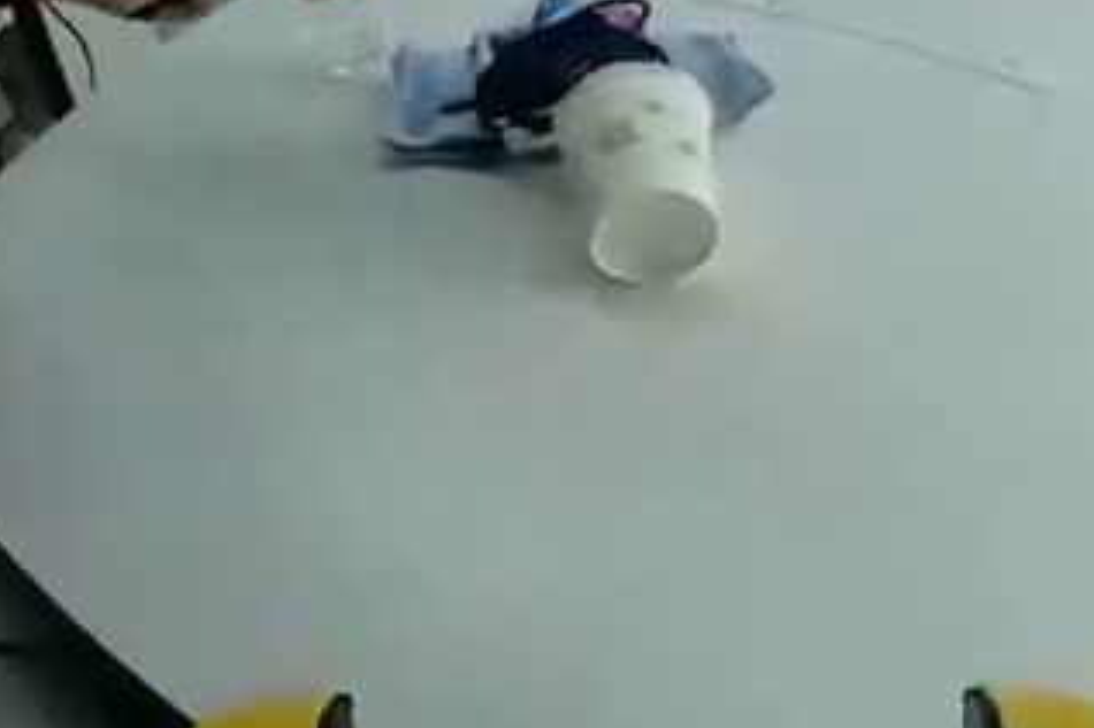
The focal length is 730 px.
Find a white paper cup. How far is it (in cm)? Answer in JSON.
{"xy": [636, 119], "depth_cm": 28.3}
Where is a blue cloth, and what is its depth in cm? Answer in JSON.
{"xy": [429, 77], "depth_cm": 38.7}
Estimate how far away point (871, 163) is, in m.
0.374
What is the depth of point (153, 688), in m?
0.185
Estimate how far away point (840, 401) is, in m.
0.268
